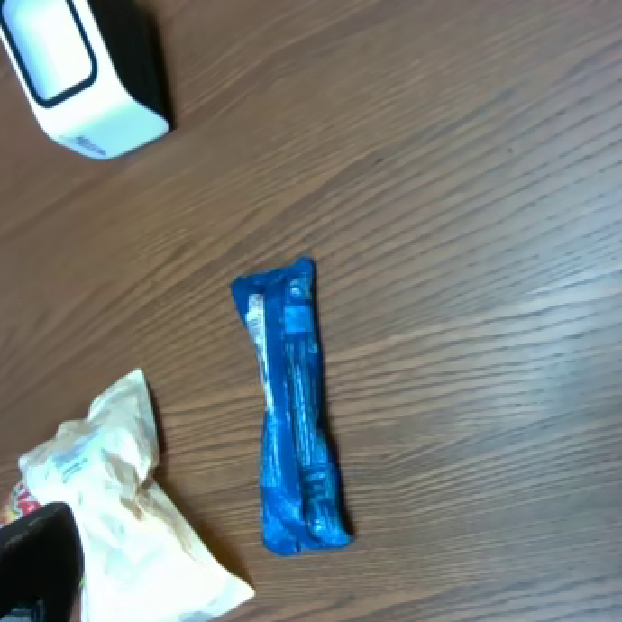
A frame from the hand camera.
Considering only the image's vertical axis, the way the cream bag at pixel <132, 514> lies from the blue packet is down.
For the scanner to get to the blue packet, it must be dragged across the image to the right.
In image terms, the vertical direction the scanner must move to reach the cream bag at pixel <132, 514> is down.
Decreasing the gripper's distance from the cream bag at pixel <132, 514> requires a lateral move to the left.
